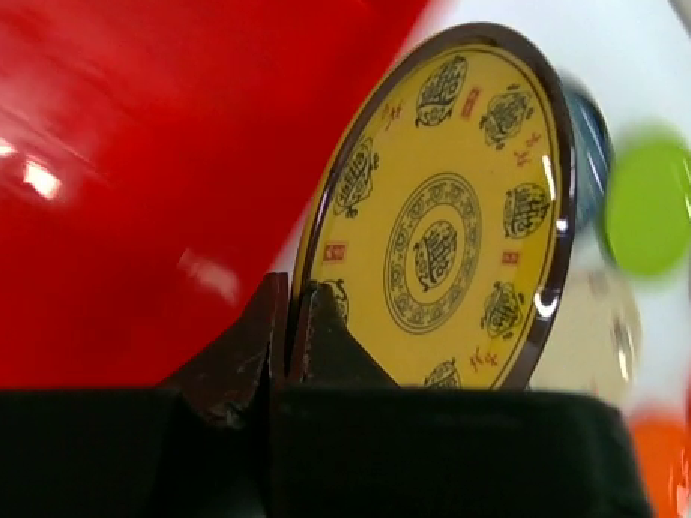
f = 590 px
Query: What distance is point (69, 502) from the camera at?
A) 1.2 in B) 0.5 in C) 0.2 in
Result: A)
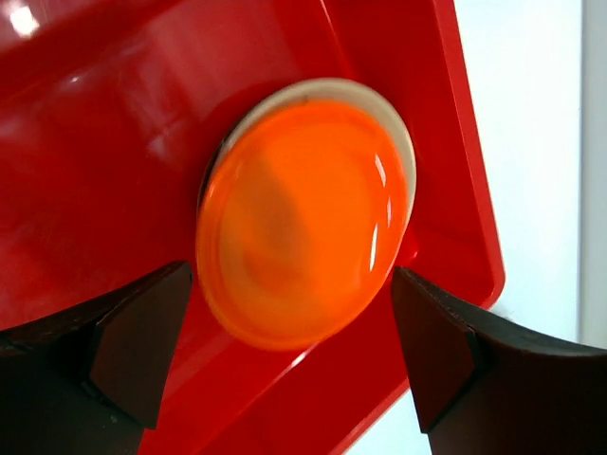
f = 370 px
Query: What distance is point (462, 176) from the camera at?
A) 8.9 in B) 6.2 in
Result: A)
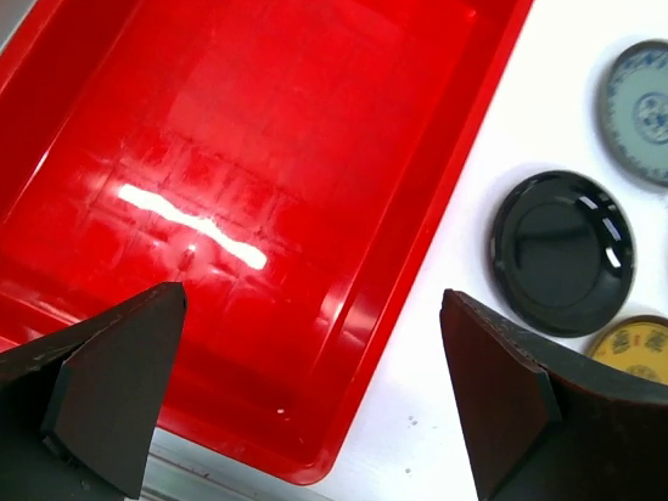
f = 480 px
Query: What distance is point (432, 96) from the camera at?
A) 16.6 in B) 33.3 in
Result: A)
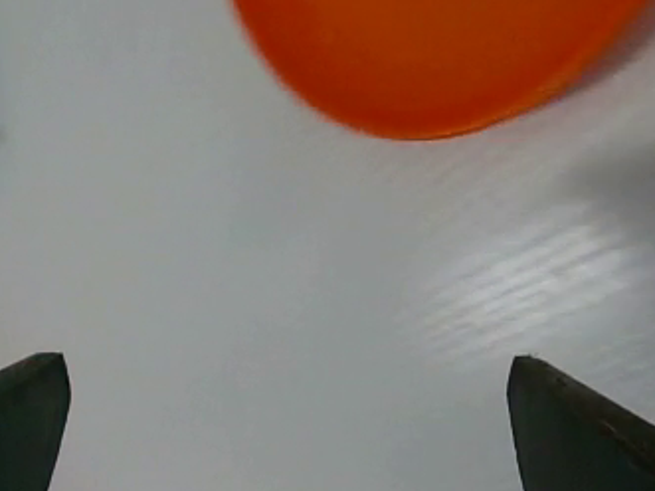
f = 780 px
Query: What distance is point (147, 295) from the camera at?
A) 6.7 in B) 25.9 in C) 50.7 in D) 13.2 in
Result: D)
